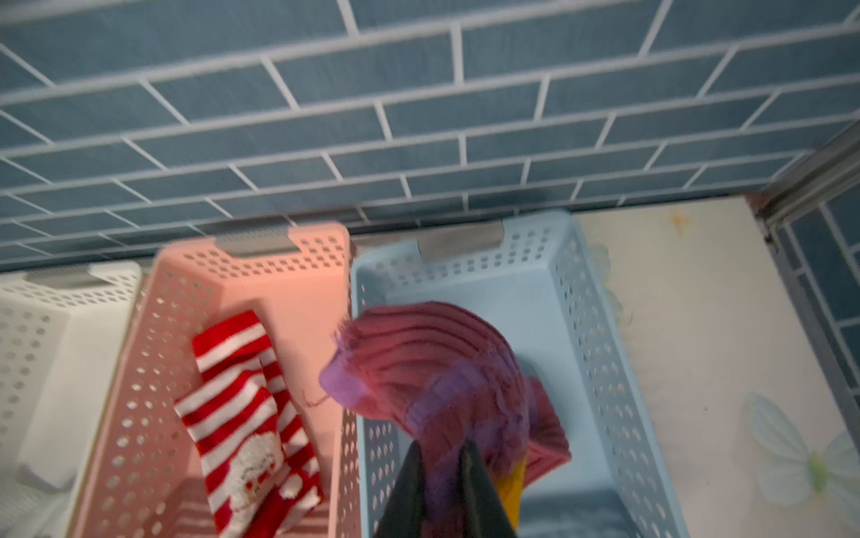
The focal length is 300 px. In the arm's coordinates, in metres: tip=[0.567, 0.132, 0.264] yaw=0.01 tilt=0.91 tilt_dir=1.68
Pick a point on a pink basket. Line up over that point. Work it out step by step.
Pink basket: pixel (144, 494)
Spot straight below the gripper: (434, 450)
Offset right in the picture ≈ -0.299 m
Offset up in the picture ≈ -0.049 m
Picture right, in the arm's axes = (cos(yaw), sin(yaw)) = (cos(0.01), sin(0.01)) = (1.000, 0.010)
Picture up, in the arm's axes = (-sin(yaw), cos(yaw)) = (-0.010, 1.000)
Move = offset right * picture right + offset up * picture up = -0.299 * (1.000, 0.010) + (-0.049) * (-0.010, 1.000) = (-0.299, -0.052) m
Goal = tip + move = (0.567, 0.132) + (-0.299, -0.052) = (0.268, 0.080) m
Distance to move = sqrt((-0.299)^2 + (-0.052)^2) = 0.303 m
Lined up before the move (within 0.02 m)? 0.303 >= 0.02, so no
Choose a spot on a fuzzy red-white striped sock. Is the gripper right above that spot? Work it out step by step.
Fuzzy red-white striped sock: pixel (234, 340)
Spot straight below the gripper: (434, 450)
Offset right in the picture ≈ -0.253 m
Offset up in the picture ≈ 0.088 m
Picture right, in the arm's axes = (cos(yaw), sin(yaw)) = (cos(0.01), sin(0.01)) = (1.000, 0.010)
Picture up, in the arm's axes = (-sin(yaw), cos(yaw)) = (-0.010, 1.000)
Move = offset right * picture right + offset up * picture up = -0.253 * (1.000, 0.010) + 0.088 * (-0.010, 1.000) = (-0.254, 0.085) m
Goal = tip + move = (0.567, 0.132) + (-0.254, 0.085) = (0.313, 0.217) m
Distance to move = sqrt((-0.254)^2 + 0.085^2) = 0.268 m
Lined up (within 0.02 m)? 0.268 >= 0.02, so no
